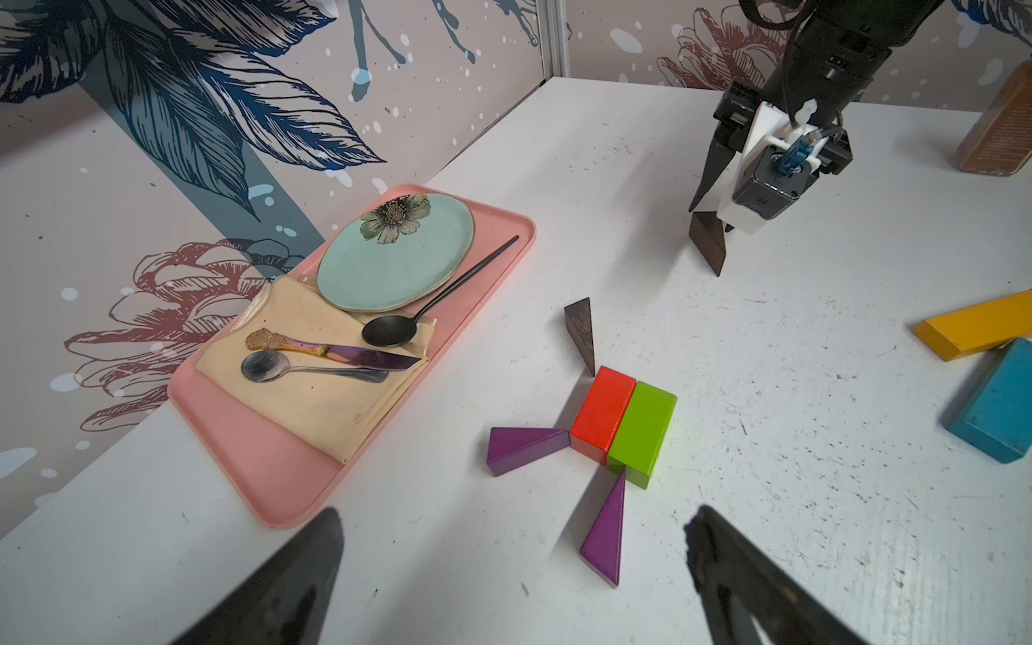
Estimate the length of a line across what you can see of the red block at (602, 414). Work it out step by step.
Actual size ≈ 2.8 cm
Edges: (582, 407), (619, 421)
Apparent size = √((619 − 582)² + (421 − 407)²) = 40 px
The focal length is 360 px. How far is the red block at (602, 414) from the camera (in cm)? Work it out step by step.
Distance = focal length × actual size ÷ apparent size = 360 × 2.8 ÷ 40 = 25.2 cm
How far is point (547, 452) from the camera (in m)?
0.281
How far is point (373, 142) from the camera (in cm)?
52.6
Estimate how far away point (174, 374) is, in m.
0.397
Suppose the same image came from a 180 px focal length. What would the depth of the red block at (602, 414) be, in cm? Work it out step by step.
Distance = focal length × actual size ÷ apparent size = 180 × 2.8 ÷ 40 = 12.6 cm
